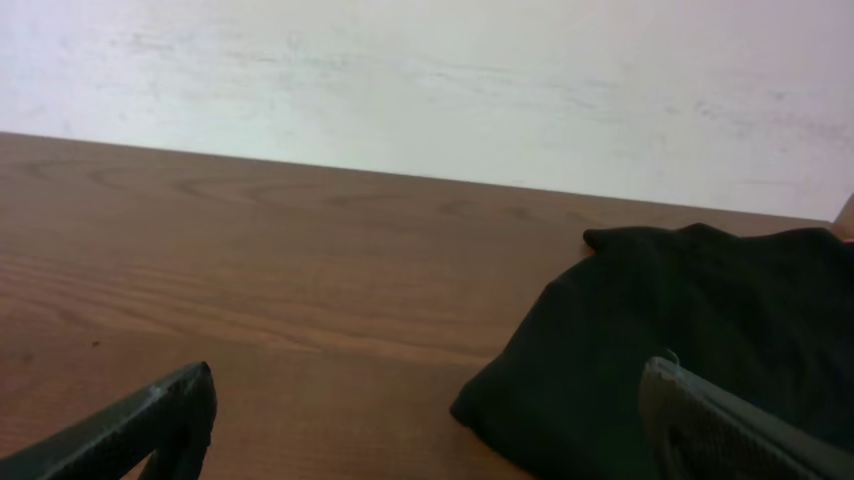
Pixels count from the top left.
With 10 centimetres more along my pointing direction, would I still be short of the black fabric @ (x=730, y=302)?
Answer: Yes.
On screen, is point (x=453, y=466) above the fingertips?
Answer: No.
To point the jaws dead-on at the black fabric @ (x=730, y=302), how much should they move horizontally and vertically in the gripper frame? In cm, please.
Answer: Right: 28.4 centimetres, then down: 14.8 centimetres.
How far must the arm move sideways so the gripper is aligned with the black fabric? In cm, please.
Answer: Right: 28.4 centimetres.
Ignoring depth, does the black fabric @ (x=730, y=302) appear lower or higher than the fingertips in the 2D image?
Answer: Higher.
